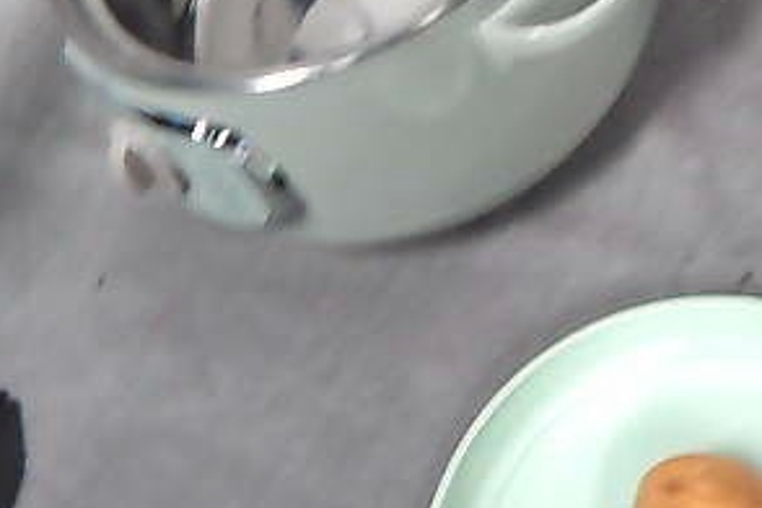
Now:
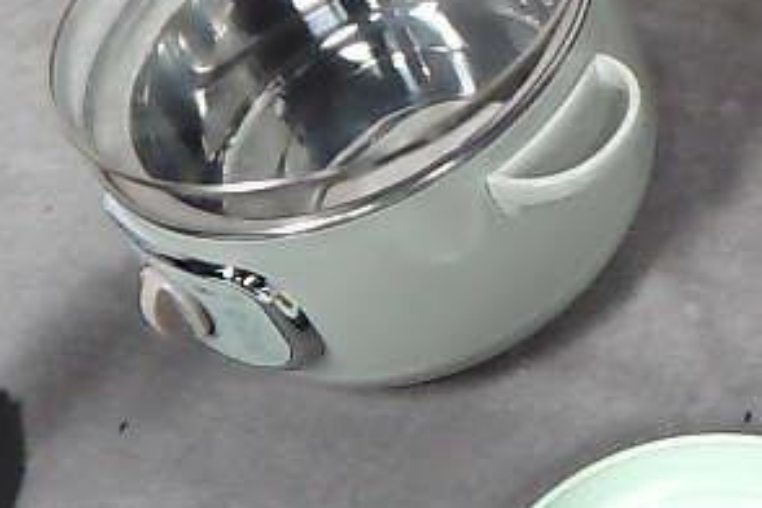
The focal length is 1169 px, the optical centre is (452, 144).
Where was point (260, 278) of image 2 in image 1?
[235, 133]
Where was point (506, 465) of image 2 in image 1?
[495, 324]
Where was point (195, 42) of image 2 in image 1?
out of view
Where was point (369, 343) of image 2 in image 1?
[350, 201]
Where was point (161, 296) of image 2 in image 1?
[132, 154]
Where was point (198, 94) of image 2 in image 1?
out of view
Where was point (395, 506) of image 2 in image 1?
[380, 365]
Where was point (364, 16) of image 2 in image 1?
out of view
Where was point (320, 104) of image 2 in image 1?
out of view
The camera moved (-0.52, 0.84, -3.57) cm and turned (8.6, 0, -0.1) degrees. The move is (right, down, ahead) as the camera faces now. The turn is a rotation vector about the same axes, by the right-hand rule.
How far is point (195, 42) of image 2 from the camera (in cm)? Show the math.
Same point in image 1: out of view, so can't triangulate
Depth ≈ 56.6 cm
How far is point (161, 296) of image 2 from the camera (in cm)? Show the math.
Same point in image 1: (132, 154)
Lens distortion: small
Corrected for the turn = (132, 154) rotated by (-8.6, 0, 0.1) degrees = (128, 330)
Shift in y = 330 - 296 = 34 px
Pixels from centre = 330 - 144 = 186 px
Depth = (focal length * move down - pixels from centre * move ahead) / shift = (1169 * 0.84 - 186 * (-3.57)) / 34 = (981.96 - (-664.02)) / 34 = 1645.98 / 34 = 48.4 cm
